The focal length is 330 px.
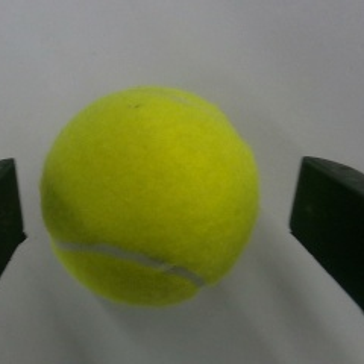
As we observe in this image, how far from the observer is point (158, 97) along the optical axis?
0.277 feet

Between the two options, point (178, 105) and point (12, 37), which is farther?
point (12, 37)

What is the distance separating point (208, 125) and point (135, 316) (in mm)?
88

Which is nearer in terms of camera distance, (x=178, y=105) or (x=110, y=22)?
(x=178, y=105)

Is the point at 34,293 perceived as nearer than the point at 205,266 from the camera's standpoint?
No

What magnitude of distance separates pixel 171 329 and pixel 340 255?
74mm

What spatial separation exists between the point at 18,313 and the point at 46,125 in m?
0.082

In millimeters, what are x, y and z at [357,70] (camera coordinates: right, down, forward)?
(70, -45, 145)

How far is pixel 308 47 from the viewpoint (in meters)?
0.146

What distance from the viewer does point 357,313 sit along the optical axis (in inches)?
5.39

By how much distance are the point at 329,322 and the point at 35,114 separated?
0.148m

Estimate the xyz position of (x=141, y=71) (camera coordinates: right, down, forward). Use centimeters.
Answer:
(-1.8, -4.8, 14.2)

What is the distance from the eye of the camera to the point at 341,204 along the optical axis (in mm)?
87

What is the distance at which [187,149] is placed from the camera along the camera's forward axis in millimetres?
78

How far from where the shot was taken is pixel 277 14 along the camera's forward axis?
5.77 inches

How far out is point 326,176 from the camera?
9.1 cm

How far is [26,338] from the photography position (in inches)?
5.09
